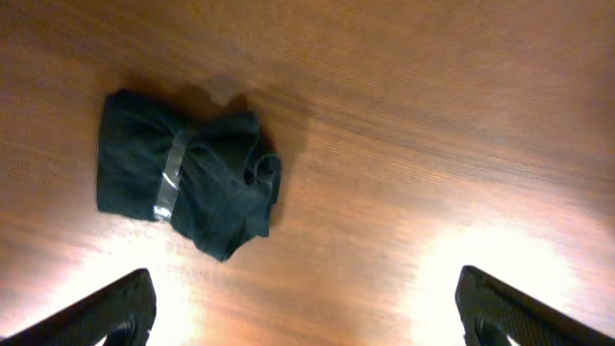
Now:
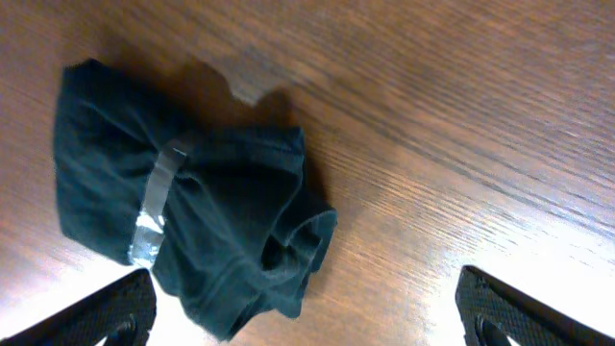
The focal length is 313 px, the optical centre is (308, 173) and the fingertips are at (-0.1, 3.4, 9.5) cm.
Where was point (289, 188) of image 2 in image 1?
[252, 140]
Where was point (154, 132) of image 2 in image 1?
[170, 124]
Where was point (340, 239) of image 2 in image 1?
[286, 181]
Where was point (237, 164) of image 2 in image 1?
[223, 134]
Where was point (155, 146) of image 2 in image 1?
[172, 132]
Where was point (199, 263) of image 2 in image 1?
[203, 204]
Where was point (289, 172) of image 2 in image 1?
[252, 133]
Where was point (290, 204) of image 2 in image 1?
[253, 150]
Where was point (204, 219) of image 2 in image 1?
[206, 170]
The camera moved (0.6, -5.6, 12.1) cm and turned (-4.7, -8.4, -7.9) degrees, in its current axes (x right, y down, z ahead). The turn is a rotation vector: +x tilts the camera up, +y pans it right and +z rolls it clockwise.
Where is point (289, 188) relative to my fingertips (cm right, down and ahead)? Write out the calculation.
In image 1: (252, 140)
Lens distortion: small
With the camera's turn undone = (252, 140) rotated by (4.7, 8.4, 7.9) degrees = (305, 110)
Disparity in y = 110 - 188 = -78 px
Pixels from centre = 110 - 173 = -63 px
Depth = (focal length × move down - pixels from centre × move ahead) / disparity = (313 × (-5.6) - (-63) × 12.1) / (-78) = (-1752.8 - (-762.3)) / (-78) = -990.5 / (-78) = 12.7 cm
Right of the camera = (x - centre x) × depth / focal length = (289 - 308) × 12.7 / 313 = -0.8 cm
Down from the camera = (y - centre y) × depth / focal length = (188 - 173) × 12.7 / 313 = 0.6 cm
Offset = (right, down, depth) - fingertips = (-0.8, 0.6, 12.7) - (-0.1, 3.4, 9.5) = (-0.7, -2.8, 3.2) cm
Between the fingers? no
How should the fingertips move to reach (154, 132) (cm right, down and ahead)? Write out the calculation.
In image 1: (170, 124)
Lens distortion: small
With the camera's turn undone = (170, 124) rotated by (4.7, 8.4, 7.9) degrees = (229, 86)
Disparity in x = 229 - 154 = 75 px
Pixels from centre = 229 - 308 = -79 px
Depth = (focal length × move right - pixels from centre × move ahead) / disparity = (313 × 0.6 - (-79) × 12.1) / 75 = (187.8 - (-955.9)) / 75 = 1143.7 / 75 = 15.2 cm
Right of the camera = (x - centre x) × depth / focal length = (154 - 308) × 15.2 / 313 = -7.5 cm
Down from the camera = (y - centre y) × depth / focal length = (132 - 173) × 15.2 / 313 = -2.0 cm
Offset = (right, down, depth) - fingertips = (-7.5, -2.0, 15.2) - (-0.1, 3.4, 9.5) = (-7.4, -5.4, 5.7) cm
Between the fingers? no
